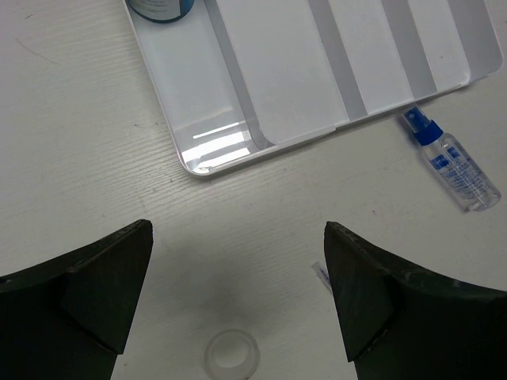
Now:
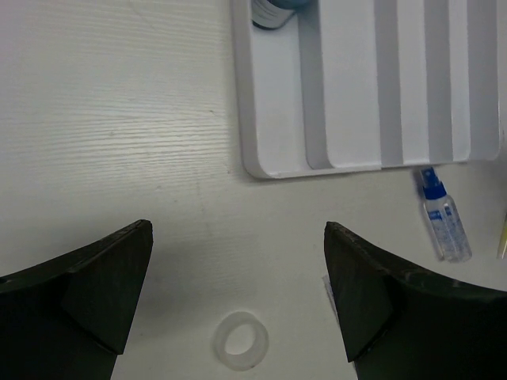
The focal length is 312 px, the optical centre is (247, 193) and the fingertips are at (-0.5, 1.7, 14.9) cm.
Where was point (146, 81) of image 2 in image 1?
[61, 117]
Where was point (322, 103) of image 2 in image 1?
[242, 77]
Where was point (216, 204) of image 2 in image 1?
[167, 217]
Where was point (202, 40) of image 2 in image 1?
[106, 57]
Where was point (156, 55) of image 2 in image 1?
[65, 88]
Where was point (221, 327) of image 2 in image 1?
[209, 343]
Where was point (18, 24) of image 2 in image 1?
out of view
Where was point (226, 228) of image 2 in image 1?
[185, 238]
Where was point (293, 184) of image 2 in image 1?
[249, 172]
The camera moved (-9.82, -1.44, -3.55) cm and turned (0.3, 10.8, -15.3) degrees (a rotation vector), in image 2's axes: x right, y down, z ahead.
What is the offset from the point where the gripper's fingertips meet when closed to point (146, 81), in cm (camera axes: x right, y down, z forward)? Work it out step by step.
Same point in image 1: (61, 117)
Lens distortion: small
Without the rotation = (61, 117) rotated by (-0.3, -10.8, 15.3) degrees = (3, 47)
Parallax in x = 3 - 146 = -143 px
Pixels from centre = 3 - 247 = -244 px
Depth = (focal length * move right - pixels from centre * move ahead) / parallax = (312 * (-9.82) - (-244) * (-3.55)) / (-143) = (-3063.84 - 866.2) / (-143) = -3930.04 / (-143) = 27.5 cm
Right of the camera = (x - centre x) * depth / focal length = (146 - 247) * 27.5 / 312 = -8.9 cm
Down from the camera = (y - centre y) * depth / focal length = (81 - 193) * 27.5 / 312 = -9.9 cm
Offset = (right, down, depth) - fingertips = (-8.9, -9.9, 27.5) - (-0.5, 1.7, 14.9) = (-8.4, -11.6, 12.6) cm
Between the fingers? no
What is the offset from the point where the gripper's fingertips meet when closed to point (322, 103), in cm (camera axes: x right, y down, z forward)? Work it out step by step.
Same point in image 1: (242, 77)
Lens distortion: small
Without the rotation = (242, 77) rotated by (-0.3, -10.8, 15.3) degrees = (214, 72)
Parallax in x = 214 - 322 = -108 px
Pixels from centre = 214 - 247 = -33 px
Depth = (focal length * move right - pixels from centre * move ahead) / parallax = (312 * (-9.82) - (-33) * (-3.55)) / (-108) = (-3063.84 - 117.15) / (-108) = -3180.99 / (-108) = 29.5 cm
Right of the camera = (x - centre x) * depth / focal length = (322 - 247) * 29.5 / 312 = 7.1 cm
Down from the camera = (y - centre y) * depth / focal length = (103 - 193) * 29.5 / 312 = -8.5 cm
Offset = (right, down, depth) - fingertips = (7.1, -8.5, 29.5) - (-0.5, 1.7, 14.9) = (7.6, -10.2, 14.6) cm
Between the fingers? no
